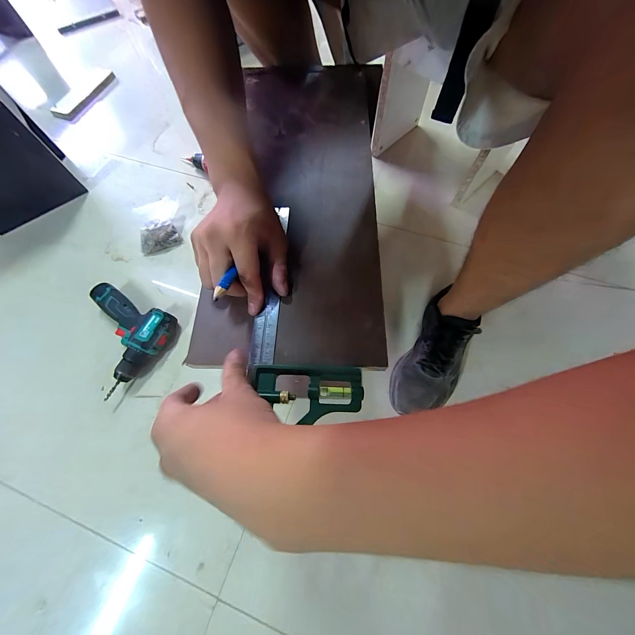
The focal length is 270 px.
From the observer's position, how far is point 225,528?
461 mm

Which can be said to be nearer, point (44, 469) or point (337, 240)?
point (337, 240)

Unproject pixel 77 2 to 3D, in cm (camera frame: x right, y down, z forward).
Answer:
(-114.7, -150.4, 129.8)

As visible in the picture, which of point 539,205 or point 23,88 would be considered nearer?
point 539,205

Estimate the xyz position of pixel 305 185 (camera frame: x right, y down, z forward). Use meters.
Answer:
(-0.016, -0.175, 0.360)

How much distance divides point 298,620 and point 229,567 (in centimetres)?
12.9

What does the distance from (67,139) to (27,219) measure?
1.00 metres

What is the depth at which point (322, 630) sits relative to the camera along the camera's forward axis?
403 millimetres

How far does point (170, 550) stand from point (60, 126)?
183.7 centimetres

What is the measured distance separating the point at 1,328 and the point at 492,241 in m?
0.98

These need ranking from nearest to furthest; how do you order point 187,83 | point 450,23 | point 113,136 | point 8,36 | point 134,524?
point 187,83
point 450,23
point 134,524
point 8,36
point 113,136

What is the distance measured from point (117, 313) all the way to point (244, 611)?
575 millimetres

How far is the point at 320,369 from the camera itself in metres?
0.26

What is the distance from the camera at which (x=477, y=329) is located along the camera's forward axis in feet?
1.45

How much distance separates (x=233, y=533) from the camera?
45.6cm

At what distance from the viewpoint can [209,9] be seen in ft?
0.94

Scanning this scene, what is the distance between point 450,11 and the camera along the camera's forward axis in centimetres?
38.4

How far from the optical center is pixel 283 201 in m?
0.34

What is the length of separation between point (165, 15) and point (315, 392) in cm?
39.8

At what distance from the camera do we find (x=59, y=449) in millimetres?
531

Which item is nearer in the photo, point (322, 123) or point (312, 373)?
point (312, 373)

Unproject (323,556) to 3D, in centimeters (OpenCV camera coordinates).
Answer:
(1.0, 39.4, 44.7)

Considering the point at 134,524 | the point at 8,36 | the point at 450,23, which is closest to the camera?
the point at 450,23
